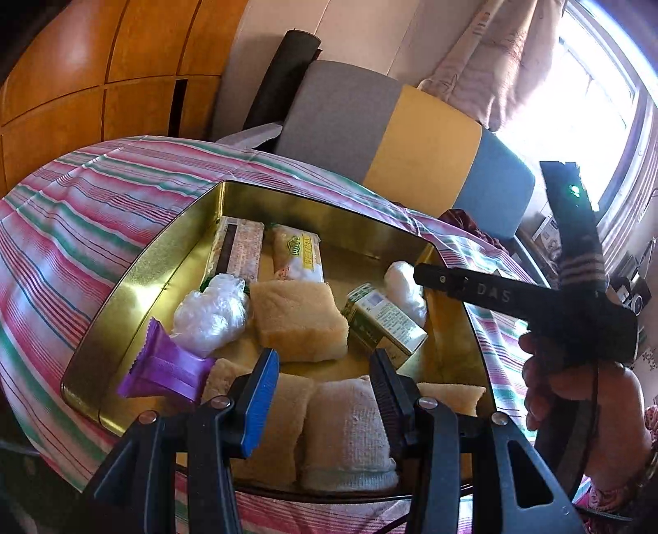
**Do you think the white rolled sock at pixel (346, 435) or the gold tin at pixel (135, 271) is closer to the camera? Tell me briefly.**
The white rolled sock.

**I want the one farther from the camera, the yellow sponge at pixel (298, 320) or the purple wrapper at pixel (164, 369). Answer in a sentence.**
The farther one is the yellow sponge.

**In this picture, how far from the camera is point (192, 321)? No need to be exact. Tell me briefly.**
145 millimeters.

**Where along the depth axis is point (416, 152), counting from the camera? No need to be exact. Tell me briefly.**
Estimated at 831 millimeters.

